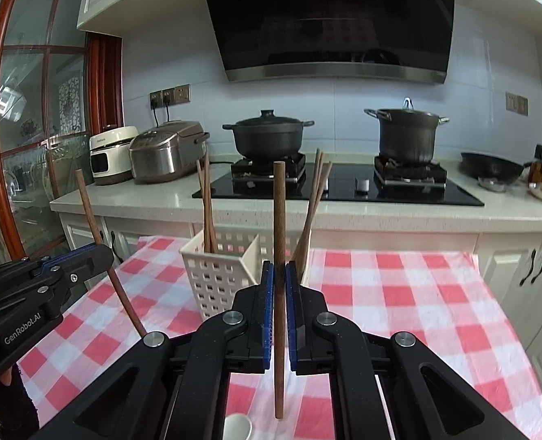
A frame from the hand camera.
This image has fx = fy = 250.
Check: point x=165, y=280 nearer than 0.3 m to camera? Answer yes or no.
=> no
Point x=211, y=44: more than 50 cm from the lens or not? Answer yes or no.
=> yes
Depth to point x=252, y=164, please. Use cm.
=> 77.4 cm
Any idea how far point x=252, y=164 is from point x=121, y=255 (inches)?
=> 22.5 in
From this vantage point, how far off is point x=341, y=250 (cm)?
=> 55.7 cm
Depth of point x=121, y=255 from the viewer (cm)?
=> 78.5 cm
